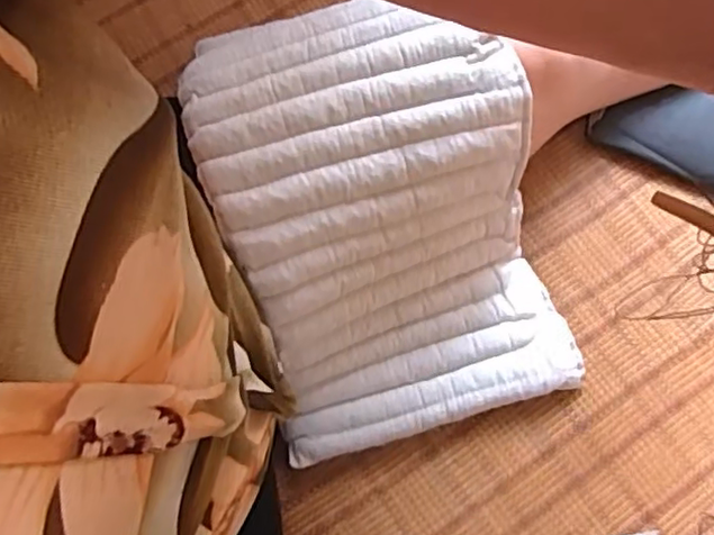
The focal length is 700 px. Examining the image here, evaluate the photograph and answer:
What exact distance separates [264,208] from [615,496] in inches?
13.04

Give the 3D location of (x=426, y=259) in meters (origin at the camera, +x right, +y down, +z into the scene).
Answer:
(0.050, -0.007, 0.499)

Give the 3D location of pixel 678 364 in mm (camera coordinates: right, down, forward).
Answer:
(252, 75, 546)

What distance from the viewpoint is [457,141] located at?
1.479 feet

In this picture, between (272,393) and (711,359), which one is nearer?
(272,393)

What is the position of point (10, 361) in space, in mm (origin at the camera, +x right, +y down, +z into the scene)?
(-112, 30, 234)

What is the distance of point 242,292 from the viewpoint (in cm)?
42.9

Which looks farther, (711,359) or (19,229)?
(711,359)

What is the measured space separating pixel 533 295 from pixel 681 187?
16.5 cm

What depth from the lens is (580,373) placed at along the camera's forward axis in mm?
528

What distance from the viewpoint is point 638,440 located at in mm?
530

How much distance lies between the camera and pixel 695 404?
1.756 ft

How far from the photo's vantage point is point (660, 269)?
1.839 ft

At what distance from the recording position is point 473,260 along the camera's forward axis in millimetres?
523

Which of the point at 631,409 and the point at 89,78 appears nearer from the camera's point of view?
the point at 89,78

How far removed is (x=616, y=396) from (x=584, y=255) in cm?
11.2

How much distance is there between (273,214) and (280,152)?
0.039m

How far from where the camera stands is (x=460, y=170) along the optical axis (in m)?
0.463

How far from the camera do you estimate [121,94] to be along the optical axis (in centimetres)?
26.1

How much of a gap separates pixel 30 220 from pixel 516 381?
1.258 feet

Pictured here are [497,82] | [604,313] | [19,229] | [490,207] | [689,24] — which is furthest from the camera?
[604,313]

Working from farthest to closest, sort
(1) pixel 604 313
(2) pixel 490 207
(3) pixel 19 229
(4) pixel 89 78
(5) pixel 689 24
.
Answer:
(1) pixel 604 313 > (2) pixel 490 207 > (4) pixel 89 78 > (3) pixel 19 229 > (5) pixel 689 24

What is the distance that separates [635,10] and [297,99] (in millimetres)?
281
